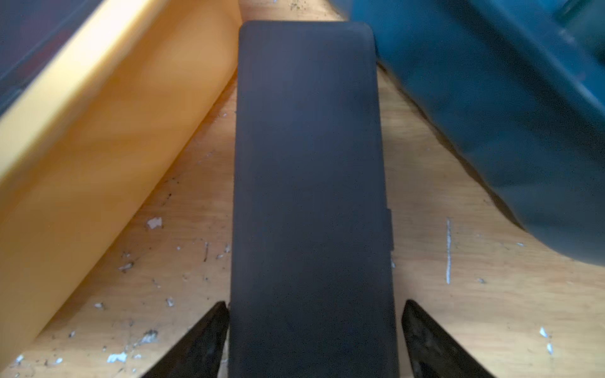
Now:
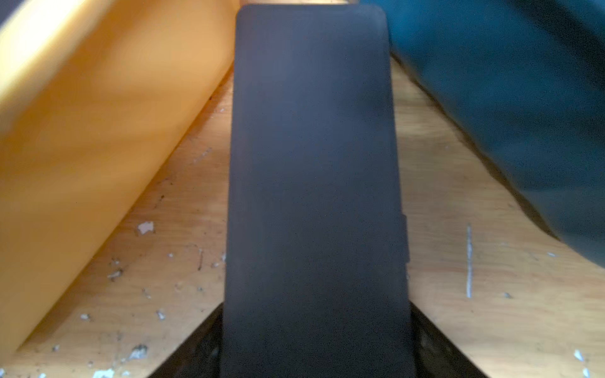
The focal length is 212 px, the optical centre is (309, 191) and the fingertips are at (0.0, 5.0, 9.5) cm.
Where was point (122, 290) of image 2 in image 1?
[133, 281]
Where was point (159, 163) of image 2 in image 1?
[167, 164]
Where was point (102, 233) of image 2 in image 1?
[115, 228]
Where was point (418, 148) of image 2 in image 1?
[402, 150]
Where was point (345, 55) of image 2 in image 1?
[335, 66]
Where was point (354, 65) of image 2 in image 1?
[343, 75]
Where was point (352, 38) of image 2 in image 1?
[341, 51]
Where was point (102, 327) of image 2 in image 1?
[115, 315]
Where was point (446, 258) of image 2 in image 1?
[428, 248]
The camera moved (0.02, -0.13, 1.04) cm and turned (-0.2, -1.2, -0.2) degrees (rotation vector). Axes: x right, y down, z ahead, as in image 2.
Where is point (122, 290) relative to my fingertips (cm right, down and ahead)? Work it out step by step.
Match in image 1: (133, 281)
Lens distortion: small
Without the rotation = (133, 281) rotated by (0.2, 1.2, 0.2) degrees = (140, 278)
Shift in x = 140 − 122 = 18 px
Pixels from centre = 140 − 309 = -169 px
Depth = (focal length × move right − pixels from centre × move ahead) / shift = (212 × 0.02 − (-169) × 1.04) / 18 = (4.24 − (-175.76)) / 18 = 180 / 18 = 10.0 cm
Right of the camera ≈ -8.9 cm
Down from the camera ≈ 4.4 cm
From the fingertips = (right, down, depth) − fingertips = (-8.9, 4.4, 10.0) − (0.0, 5.0, 9.5) = (-8.9, -0.6, 0.5) cm
Would the fingertips close on that exact spot? no
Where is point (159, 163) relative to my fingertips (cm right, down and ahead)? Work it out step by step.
Match in image 1: (167, 164)
Lens distortion: small
Without the rotation = (167, 164) rotated by (0.2, 1.2, 0.2) degrees = (173, 163)
Shift in x = 173 − 159 = 14 px
Pixels from centre = 173 − 309 = -136 px
Depth = (focal length × move right − pixels from centre × move ahead) / shift = (212 × 0.02 − (-136) × 1.04) / 14 = (4.24 − (-141.44)) / 14 = 145.68 / 14 = 10.4 cm
Right of the camera = (x − centre x) × depth / focal length = (159 − 309) × 10.4 / 212 = -7.4 cm
Down from the camera = (y − centre y) × depth / focal length = (163 − 191) × 10.4 / 212 = -1.4 cm
From the fingertips = (right, down, depth) − fingertips = (-7.4, -1.4, 10.4) − (0.0, 5.0, 9.5) = (-7.4, -6.4, 0.9) cm
Would the fingertips close on that exact spot? no
